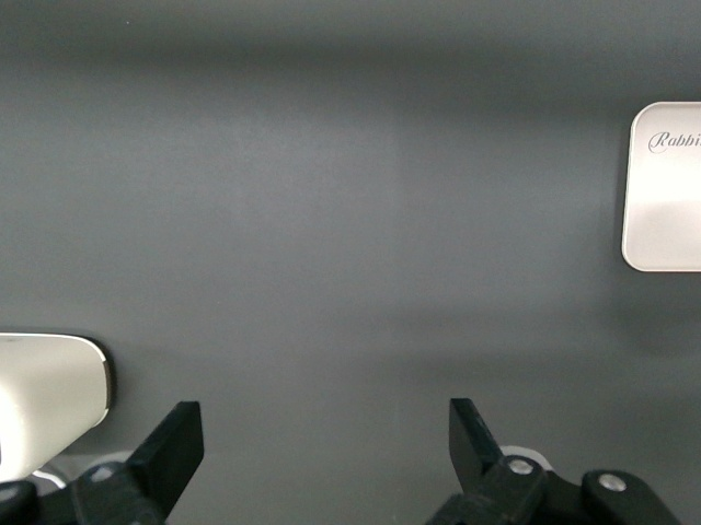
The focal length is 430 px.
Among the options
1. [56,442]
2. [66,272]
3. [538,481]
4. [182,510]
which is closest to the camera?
[538,481]

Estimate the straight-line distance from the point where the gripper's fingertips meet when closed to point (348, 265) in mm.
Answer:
420

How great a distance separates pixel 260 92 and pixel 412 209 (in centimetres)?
25.3

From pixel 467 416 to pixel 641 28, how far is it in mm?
636

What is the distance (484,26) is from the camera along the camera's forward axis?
0.543 meters

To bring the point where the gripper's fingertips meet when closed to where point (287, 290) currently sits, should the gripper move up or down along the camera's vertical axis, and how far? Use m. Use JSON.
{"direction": "up", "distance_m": 0.030}

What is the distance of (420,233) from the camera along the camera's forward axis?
0.574 meters

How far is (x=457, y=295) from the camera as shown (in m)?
0.583

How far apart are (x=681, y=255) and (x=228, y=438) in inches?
26.80

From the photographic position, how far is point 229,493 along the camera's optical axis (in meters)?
0.619

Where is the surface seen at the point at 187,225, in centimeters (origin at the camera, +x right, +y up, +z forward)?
(-22.6, 5.6, 57.5)

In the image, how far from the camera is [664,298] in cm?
58.1

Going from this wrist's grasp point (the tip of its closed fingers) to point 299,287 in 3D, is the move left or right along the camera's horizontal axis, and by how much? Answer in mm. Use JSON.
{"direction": "left", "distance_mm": 64}

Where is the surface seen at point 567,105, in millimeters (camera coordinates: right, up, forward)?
(281, 213, 553)

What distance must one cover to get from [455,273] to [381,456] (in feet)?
0.931

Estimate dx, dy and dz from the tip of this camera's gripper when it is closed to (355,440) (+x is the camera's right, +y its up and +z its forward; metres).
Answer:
(0.012, -0.187, 0.444)

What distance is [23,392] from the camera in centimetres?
43.7

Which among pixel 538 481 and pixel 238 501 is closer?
pixel 538 481

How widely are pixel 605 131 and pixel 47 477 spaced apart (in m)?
0.913

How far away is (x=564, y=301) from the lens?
1.913 feet

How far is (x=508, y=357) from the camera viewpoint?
1.943 feet

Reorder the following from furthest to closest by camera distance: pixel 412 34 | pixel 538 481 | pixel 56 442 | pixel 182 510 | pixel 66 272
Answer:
pixel 182 510 > pixel 66 272 > pixel 412 34 > pixel 56 442 > pixel 538 481

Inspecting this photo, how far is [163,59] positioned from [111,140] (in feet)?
0.420

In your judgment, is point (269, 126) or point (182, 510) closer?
point (269, 126)

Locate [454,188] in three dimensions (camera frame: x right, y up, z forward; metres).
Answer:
(0.134, 0.105, 0.567)

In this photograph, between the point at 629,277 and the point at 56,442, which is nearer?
the point at 56,442

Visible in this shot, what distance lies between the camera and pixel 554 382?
596 mm
